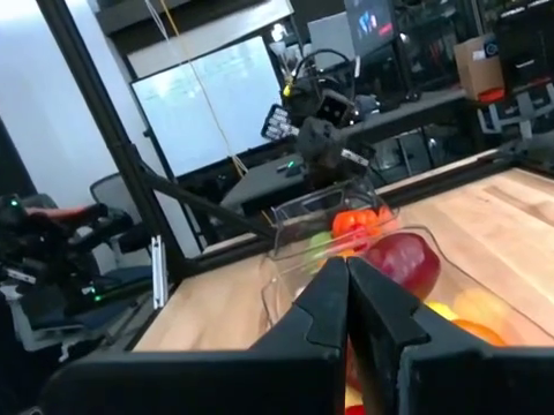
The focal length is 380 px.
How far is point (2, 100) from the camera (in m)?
2.571
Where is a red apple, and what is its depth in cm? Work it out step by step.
Location: (402, 255)
Endpoints: (380, 238), (437, 280)
Span in the image = sqrt((437 - 380)**2 + (280 - 238)**2) = 71 px
Real span ~ 6.1 cm
Distance from the camera = focal length * real span / span in the image = 380 * 6.1 / 71 = 32.6 cm
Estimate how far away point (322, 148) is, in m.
0.546
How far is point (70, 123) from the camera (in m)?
2.798
